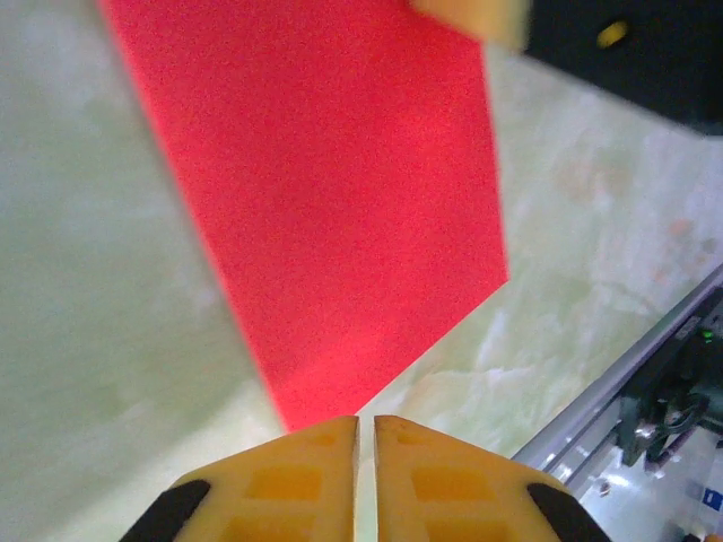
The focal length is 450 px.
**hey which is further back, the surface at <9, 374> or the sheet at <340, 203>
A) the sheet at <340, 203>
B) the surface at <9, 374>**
A)

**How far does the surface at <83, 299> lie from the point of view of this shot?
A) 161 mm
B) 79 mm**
B)

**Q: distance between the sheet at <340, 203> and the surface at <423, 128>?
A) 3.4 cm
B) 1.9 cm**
A)

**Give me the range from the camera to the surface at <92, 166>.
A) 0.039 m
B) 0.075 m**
B)

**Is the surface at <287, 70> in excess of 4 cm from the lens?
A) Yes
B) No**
A)

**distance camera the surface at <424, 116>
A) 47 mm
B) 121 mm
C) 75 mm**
B)

